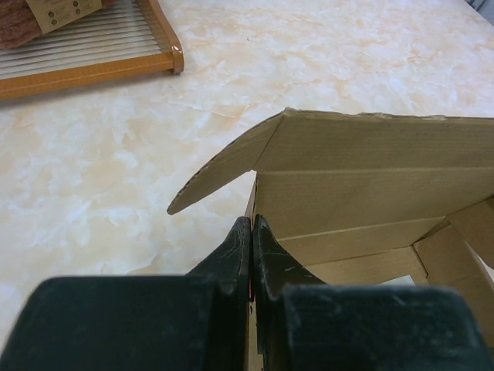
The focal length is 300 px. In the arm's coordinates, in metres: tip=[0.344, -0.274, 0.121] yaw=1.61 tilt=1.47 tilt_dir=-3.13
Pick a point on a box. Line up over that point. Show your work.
Box: at (378, 197)
Spot straight below the gripper: (230, 285)
Offset right in the picture ≈ 0.076 m
Offset up in the picture ≈ 0.027 m
Picture right, in the arm's axes = (cos(yaw), sin(yaw)) = (cos(1.61), sin(1.61)) = (-0.039, 0.999)
Picture up, in the arm's axes = (-sin(yaw), cos(yaw)) = (-0.999, -0.039)
Move = offset right * picture right + offset up * picture up = 0.076 * (-0.039, 0.999) + 0.027 * (-0.999, -0.039) = (-0.030, 0.075) m
New position = tip + move = (0.344, -0.274) + (-0.030, 0.075) = (0.314, -0.199) m
Distance to move = sqrt((-0.030)^2 + 0.075^2) = 0.081 m
Lined up before the move (within 0.02 m)? 0.081 >= 0.02, so no
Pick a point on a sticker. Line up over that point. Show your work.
Sticker: at (54, 15)
Spot straight below the gripper: (230, 285)
Offset right in the picture ≈ -0.201 m
Offset up in the picture ≈ 0.255 m
Picture right, in the arm's axes = (cos(yaw), sin(yaw)) = (cos(1.61), sin(1.61)) = (-0.039, 0.999)
Picture up, in the arm's axes = (-sin(yaw), cos(yaw)) = (-0.999, -0.039)
Move = offset right * picture right + offset up * picture up = -0.201 * (-0.039, 0.999) + 0.255 * (-0.999, -0.039) = (-0.247, -0.211) m
New position = tip + move = (0.344, -0.274) + (-0.247, -0.211) = (0.097, -0.485) m
Distance to move = sqrt((-0.247)^2 + (-0.211)^2) = 0.325 m
Lined up before the move (within 0.02 m)? 0.325 >= 0.02, so no
